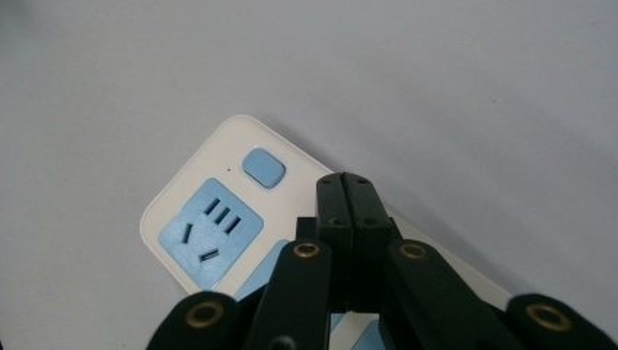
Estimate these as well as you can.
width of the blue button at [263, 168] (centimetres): 1.1
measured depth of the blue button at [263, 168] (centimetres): 12.9
